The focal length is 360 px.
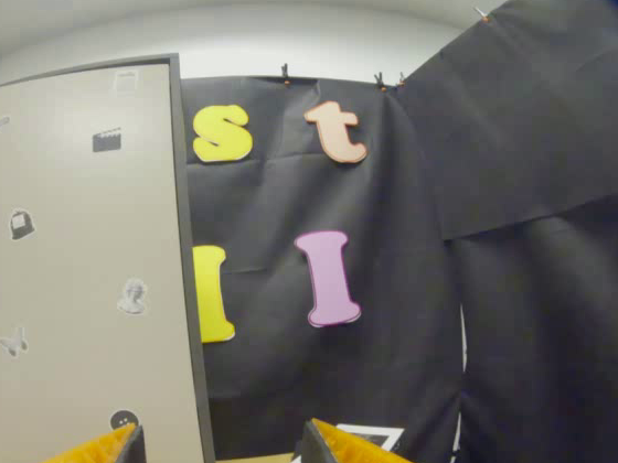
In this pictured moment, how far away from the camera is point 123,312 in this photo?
0.354 m

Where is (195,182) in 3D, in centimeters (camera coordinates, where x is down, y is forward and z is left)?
(-15.2, 88.6, 28.6)

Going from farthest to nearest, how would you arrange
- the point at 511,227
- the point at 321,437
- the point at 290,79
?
the point at 290,79
the point at 511,227
the point at 321,437

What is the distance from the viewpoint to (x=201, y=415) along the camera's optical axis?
0.345 metres

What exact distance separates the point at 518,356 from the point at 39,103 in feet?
3.710

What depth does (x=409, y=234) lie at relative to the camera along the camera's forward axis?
96.9 centimetres

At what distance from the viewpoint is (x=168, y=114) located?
1.482 ft

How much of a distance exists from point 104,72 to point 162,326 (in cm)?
45.1

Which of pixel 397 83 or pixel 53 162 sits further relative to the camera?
pixel 397 83

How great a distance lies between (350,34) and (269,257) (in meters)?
1.208

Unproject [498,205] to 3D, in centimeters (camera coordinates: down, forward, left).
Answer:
(-9.5, 82.2, -49.0)

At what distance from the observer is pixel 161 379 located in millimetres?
345

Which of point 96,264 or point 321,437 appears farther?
point 96,264

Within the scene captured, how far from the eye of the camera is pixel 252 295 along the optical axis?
2.729 ft

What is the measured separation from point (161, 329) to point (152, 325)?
11 mm

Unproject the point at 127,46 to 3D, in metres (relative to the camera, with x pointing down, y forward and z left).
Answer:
(-0.914, 1.151, 0.655)

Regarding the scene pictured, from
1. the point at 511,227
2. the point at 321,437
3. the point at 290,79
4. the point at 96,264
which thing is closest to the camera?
the point at 321,437

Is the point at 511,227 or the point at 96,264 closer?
the point at 96,264

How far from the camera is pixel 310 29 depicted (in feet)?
4.323

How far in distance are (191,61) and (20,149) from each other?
0.946m

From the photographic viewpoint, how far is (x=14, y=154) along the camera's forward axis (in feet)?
1.168

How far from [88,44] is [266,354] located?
156.1 cm

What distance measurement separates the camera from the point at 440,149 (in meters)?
0.987
